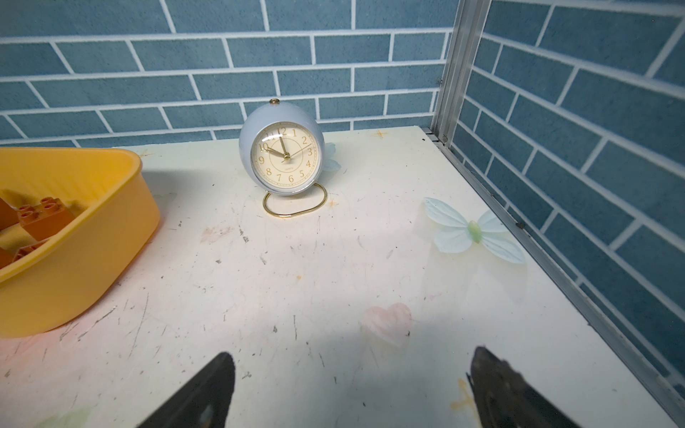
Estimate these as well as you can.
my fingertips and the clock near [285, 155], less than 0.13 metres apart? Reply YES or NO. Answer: NO
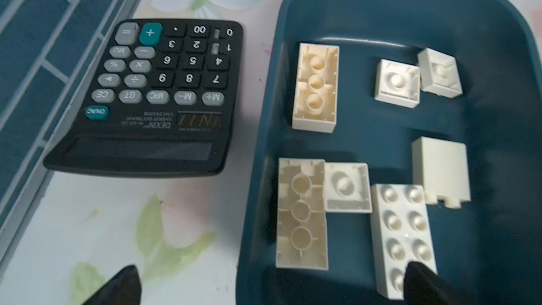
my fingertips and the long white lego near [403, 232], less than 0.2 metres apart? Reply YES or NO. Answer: YES
